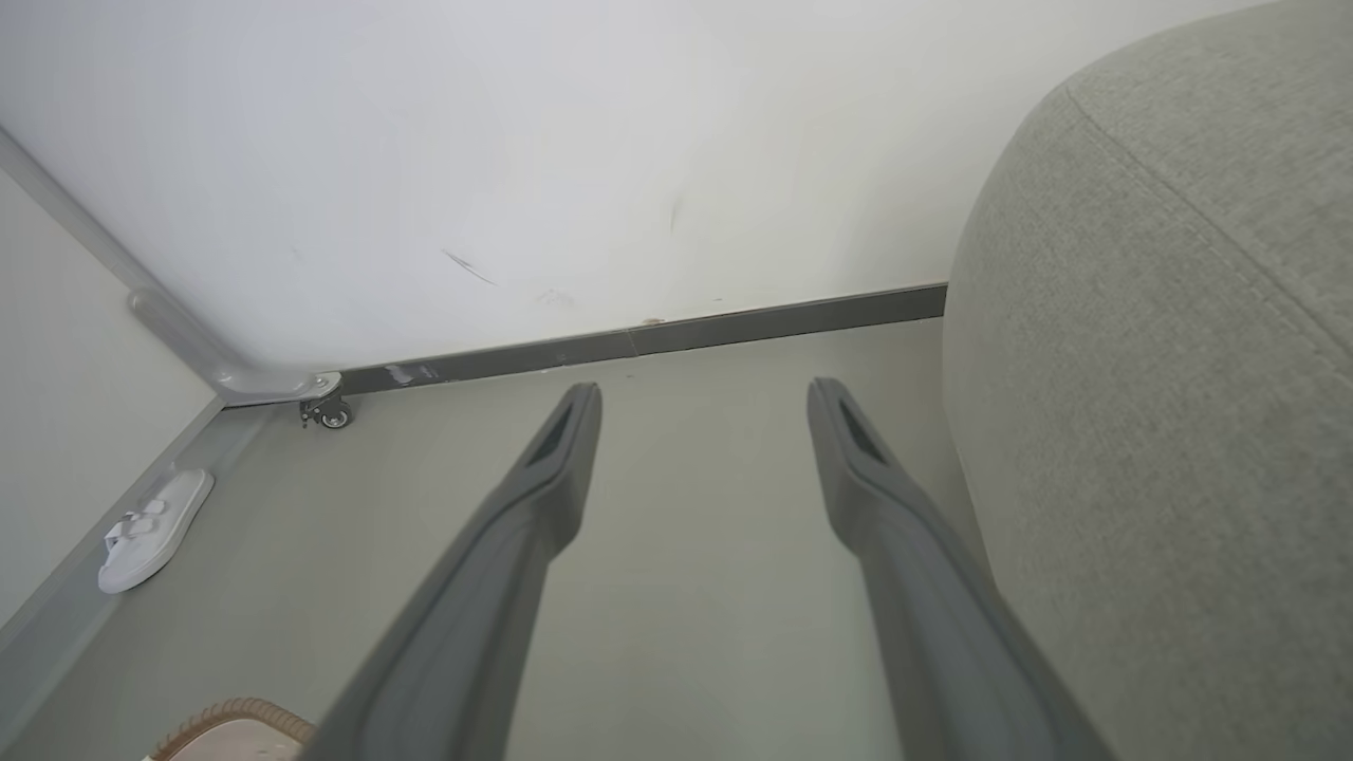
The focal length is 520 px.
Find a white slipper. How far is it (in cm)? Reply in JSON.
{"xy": [153, 529], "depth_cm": 64.4}
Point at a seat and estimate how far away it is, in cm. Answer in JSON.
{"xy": [1163, 371], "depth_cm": 15.1}
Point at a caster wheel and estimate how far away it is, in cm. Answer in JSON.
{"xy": [335, 419], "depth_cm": 74.3}
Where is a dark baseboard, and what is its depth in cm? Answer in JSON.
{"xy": [740, 321], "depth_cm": 63.6}
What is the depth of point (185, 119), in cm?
51.4
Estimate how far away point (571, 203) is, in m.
0.545
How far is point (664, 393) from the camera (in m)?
0.631
